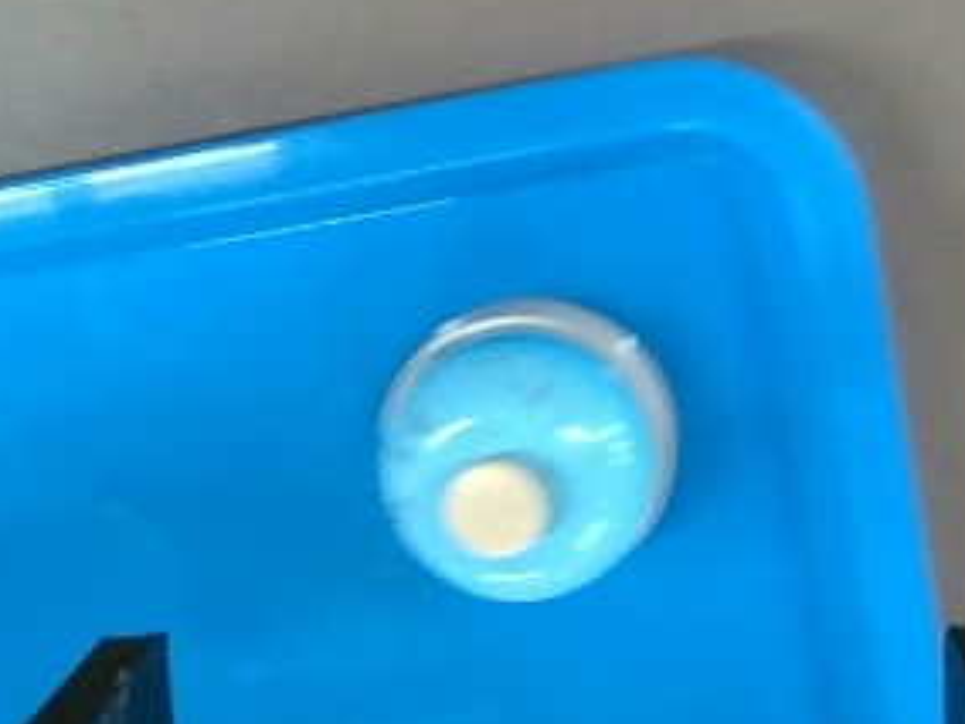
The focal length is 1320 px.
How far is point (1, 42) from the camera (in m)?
0.300
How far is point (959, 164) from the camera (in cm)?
28.4
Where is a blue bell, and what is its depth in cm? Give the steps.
Location: (524, 450)
Edge pixels: (378, 452), (677, 452)
Apparent size = 677 − 378 = 299 px
Physical size ≈ 6.4 cm
Depth = focal length × physical size ÷ apparent size = 1320 × 6.4 ÷ 299 = 28.3 cm
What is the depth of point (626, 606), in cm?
30.7
